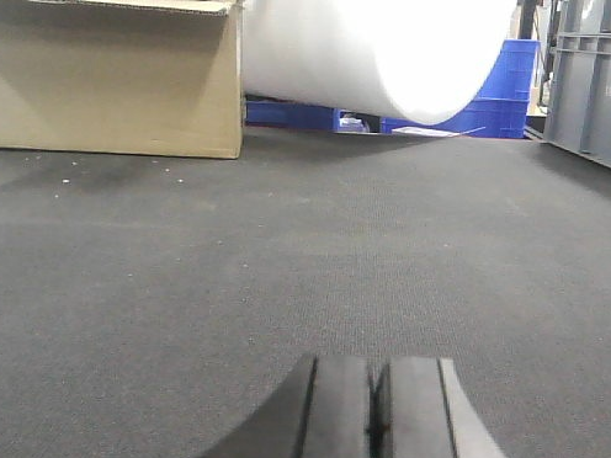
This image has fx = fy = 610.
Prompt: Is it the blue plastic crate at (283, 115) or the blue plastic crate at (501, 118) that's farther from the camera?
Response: The blue plastic crate at (501, 118).

